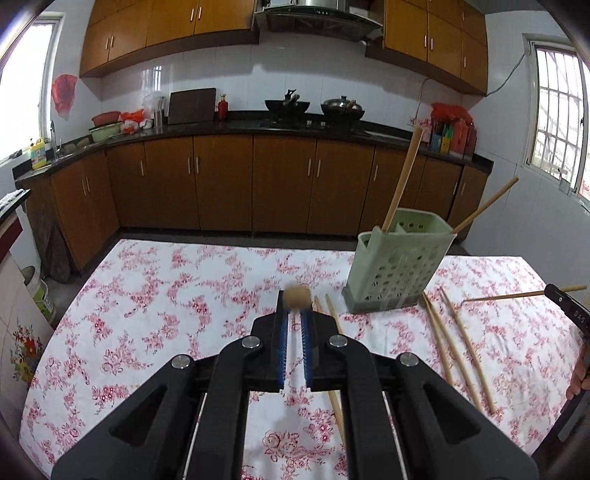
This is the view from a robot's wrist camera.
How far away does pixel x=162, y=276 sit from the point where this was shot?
Estimated at 32.7 cm.

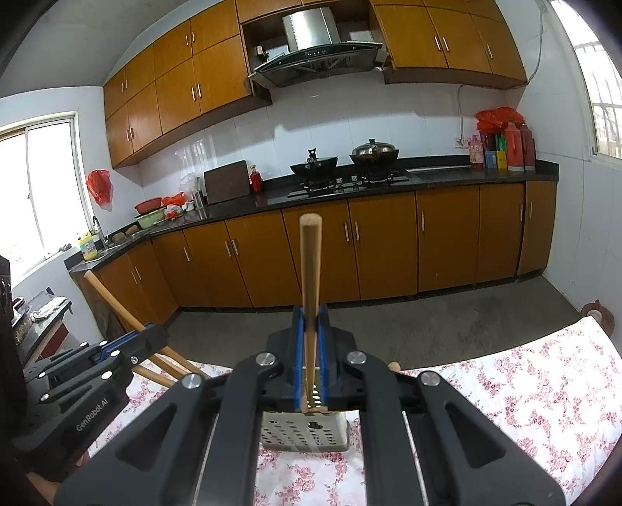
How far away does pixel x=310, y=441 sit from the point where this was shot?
Estimated at 23.2 cm.

